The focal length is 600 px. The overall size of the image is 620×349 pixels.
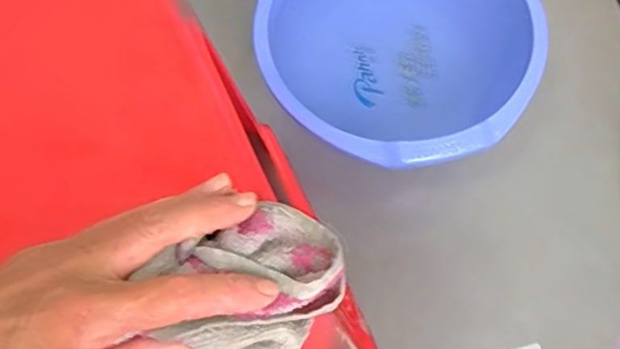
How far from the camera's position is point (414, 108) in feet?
2.591

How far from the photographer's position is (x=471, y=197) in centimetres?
81.8

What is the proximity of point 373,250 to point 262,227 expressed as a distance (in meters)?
0.553

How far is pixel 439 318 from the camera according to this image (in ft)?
2.567

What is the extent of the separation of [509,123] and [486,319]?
0.261 m

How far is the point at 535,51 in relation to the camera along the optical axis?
0.682 meters

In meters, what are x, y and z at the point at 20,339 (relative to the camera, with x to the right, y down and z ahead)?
(-0.108, 0.061, 0.233)

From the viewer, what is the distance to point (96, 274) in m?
0.253

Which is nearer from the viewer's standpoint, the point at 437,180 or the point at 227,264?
the point at 227,264

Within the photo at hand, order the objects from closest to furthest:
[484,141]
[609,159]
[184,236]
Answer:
[184,236]
[484,141]
[609,159]

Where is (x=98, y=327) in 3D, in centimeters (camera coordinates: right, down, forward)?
(-8.2, 5.9, 24.2)

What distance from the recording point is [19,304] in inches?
9.52

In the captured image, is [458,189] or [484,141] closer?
[484,141]

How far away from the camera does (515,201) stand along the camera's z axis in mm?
799

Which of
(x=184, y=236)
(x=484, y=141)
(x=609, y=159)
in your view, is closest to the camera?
(x=184, y=236)

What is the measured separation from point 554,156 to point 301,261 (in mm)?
622

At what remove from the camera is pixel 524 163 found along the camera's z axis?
810 millimetres

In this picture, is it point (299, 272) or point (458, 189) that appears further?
point (458, 189)

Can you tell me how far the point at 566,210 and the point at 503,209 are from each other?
79 mm

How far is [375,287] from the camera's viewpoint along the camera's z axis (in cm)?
81.6

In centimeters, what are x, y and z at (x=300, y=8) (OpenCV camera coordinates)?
(-1.2, -22.4, 79.7)

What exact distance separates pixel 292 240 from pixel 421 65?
57.7cm

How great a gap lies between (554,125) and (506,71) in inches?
4.45
